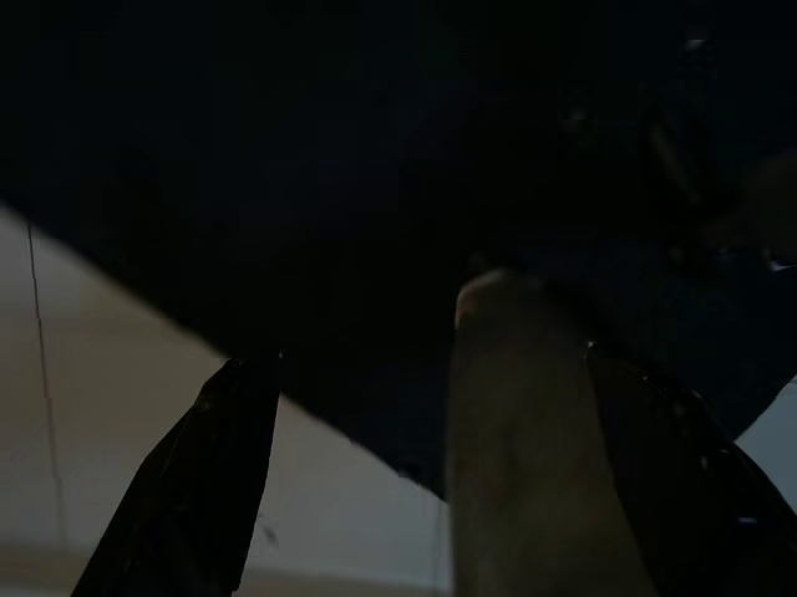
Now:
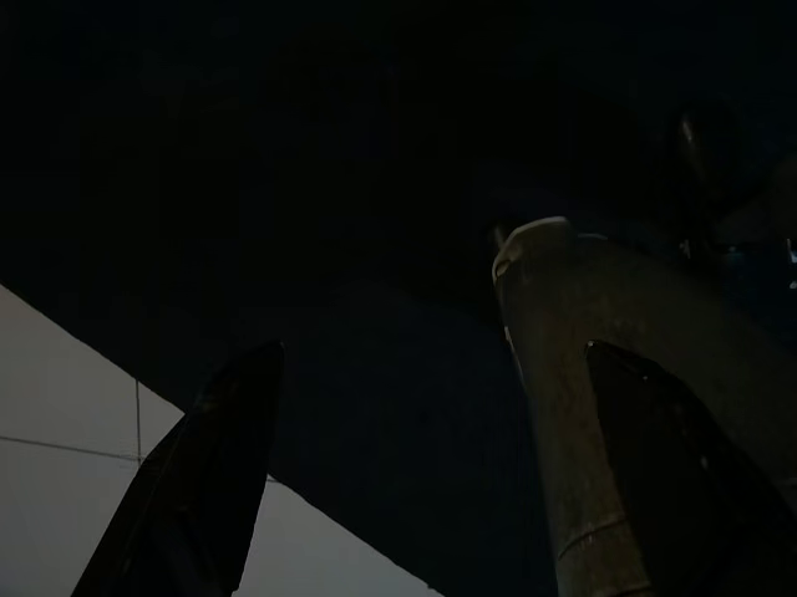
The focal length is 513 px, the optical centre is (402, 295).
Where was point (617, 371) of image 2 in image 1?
on the gripper
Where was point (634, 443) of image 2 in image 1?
on the gripper
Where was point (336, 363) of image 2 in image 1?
[230, 173]
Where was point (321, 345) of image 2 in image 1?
[214, 153]
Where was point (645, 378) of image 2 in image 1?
on the gripper
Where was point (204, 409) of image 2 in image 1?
on the gripper
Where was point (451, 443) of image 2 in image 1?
[353, 259]
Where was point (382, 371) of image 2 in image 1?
[277, 179]
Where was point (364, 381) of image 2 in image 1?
[259, 191]
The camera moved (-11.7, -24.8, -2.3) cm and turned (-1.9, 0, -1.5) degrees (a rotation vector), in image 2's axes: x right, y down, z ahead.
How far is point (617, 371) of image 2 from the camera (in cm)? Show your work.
Same point in image 1: it moves with the camera, so can't triangulate
Estimated depth ≈ 9.7 cm
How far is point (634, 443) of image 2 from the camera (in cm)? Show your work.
Same point in image 1: it moves with the camera, so can't triangulate
Estimated depth ≈ 9.1 cm
